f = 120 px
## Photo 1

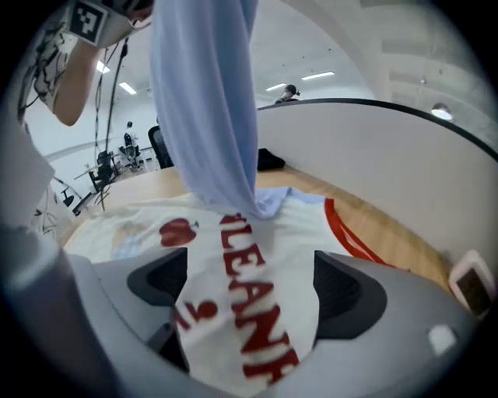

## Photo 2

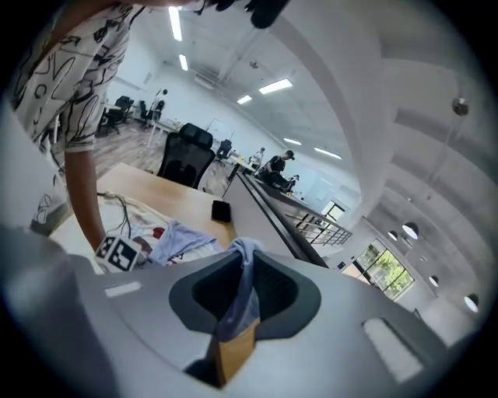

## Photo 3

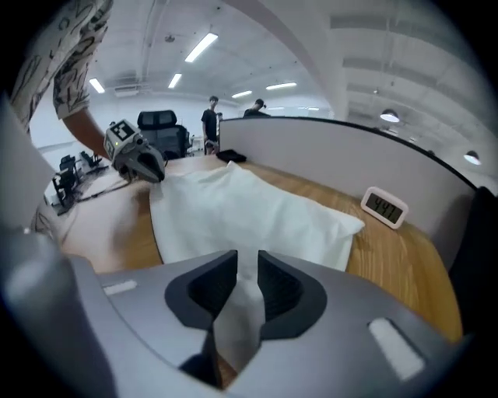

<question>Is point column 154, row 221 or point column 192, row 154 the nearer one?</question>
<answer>Point column 154, row 221 is nearer.</answer>
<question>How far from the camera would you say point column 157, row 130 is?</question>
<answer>That's 83.1 centimeters.</answer>
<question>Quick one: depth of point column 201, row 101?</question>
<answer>Close to 466.2 centimeters.</answer>
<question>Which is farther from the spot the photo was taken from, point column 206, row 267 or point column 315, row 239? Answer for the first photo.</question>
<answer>Point column 315, row 239 is further.</answer>
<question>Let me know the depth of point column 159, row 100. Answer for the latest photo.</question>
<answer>Point column 159, row 100 sits about 341.7 centimeters away.</answer>
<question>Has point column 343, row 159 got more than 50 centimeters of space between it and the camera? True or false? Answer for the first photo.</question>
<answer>False</answer>
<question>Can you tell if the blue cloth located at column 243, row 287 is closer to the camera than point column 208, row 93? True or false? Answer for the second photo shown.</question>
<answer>True</answer>
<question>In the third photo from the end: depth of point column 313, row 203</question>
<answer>It's 22.3 centimeters away.</answer>
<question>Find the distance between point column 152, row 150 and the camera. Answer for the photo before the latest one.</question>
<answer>275.5 centimeters.</answer>
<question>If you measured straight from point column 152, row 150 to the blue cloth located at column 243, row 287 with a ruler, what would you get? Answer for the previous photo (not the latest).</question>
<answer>Just about 410.0 centimeters.</answer>
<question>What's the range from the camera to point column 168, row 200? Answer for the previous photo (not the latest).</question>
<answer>Close to 58.0 centimeters.</answer>
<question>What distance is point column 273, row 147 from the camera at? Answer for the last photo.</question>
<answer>About 53.7 centimeters from the camera.</answer>
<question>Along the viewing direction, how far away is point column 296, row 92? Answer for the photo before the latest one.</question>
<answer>Approximately 278.9 centimeters.</answer>
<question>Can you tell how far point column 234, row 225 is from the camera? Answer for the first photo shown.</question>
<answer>That's 17.8 centimeters.</answer>
